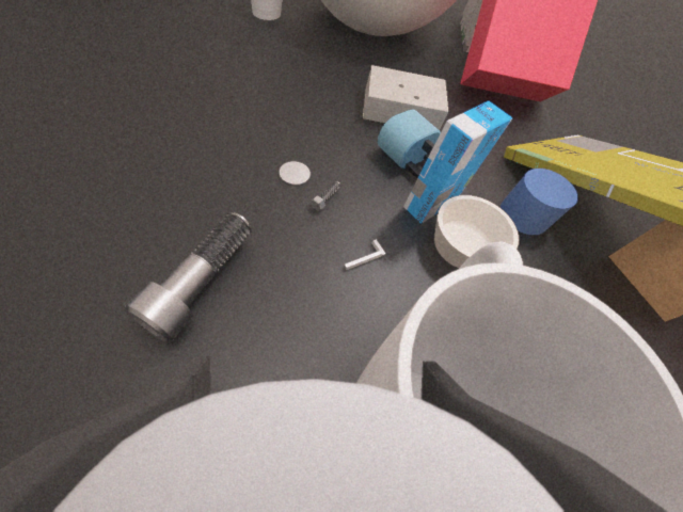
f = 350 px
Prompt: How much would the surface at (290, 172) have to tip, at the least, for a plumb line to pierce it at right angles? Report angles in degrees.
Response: 0

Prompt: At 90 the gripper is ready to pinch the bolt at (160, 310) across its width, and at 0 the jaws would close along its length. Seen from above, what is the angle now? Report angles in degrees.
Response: 62

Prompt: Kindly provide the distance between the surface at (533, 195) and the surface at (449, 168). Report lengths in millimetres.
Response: 79

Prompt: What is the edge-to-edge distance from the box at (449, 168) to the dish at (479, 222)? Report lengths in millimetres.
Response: 3

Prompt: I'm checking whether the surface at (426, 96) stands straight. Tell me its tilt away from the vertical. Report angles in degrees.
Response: 90

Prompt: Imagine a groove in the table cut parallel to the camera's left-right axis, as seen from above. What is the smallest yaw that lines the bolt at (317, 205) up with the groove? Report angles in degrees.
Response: 55

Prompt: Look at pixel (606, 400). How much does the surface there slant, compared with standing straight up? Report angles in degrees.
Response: 0

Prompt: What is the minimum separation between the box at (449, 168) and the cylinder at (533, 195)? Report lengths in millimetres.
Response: 39

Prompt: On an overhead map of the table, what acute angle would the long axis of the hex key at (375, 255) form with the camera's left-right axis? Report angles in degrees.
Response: 29

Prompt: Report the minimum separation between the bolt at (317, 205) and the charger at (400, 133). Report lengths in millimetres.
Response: 55

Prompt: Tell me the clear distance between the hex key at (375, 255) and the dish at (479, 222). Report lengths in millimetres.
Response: 39

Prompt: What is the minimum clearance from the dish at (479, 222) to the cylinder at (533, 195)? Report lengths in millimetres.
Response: 22

